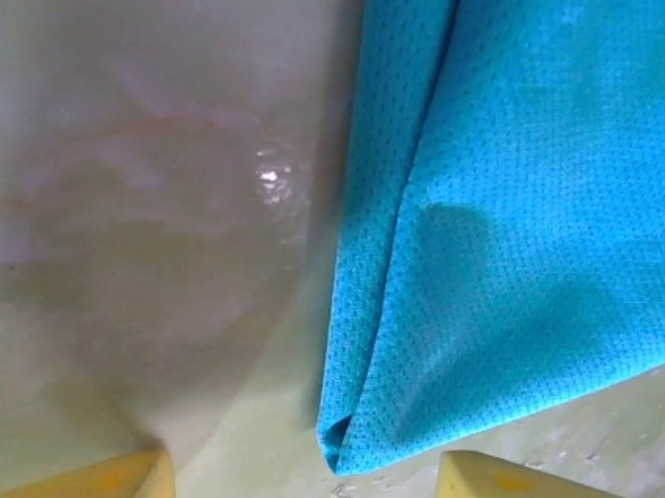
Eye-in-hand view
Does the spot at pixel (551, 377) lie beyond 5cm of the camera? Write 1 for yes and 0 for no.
1
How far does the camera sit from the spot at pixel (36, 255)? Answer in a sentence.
It's about 6.5cm away.
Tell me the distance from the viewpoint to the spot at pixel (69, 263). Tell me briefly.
Estimated at 6.8cm.
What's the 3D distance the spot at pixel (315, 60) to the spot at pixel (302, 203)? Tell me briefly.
1.9cm
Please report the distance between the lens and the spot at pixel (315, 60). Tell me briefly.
Looks like 7.4cm.
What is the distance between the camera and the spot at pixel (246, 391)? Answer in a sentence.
I'd estimate 9.3cm.
